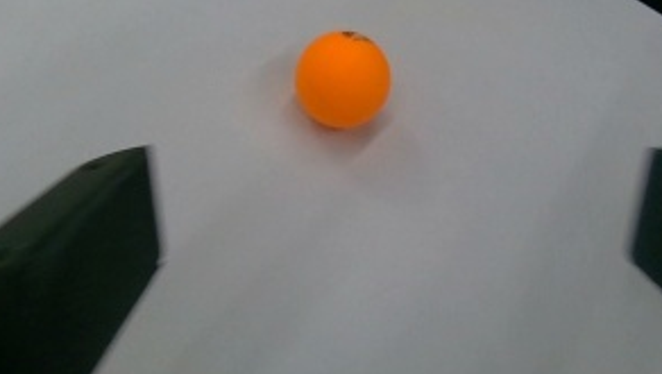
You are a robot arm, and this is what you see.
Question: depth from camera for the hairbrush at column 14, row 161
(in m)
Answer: Hairbrush not visible

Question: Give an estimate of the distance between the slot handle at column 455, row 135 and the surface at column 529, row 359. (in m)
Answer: Not in view

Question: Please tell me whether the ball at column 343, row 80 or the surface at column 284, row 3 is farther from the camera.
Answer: The surface at column 284, row 3

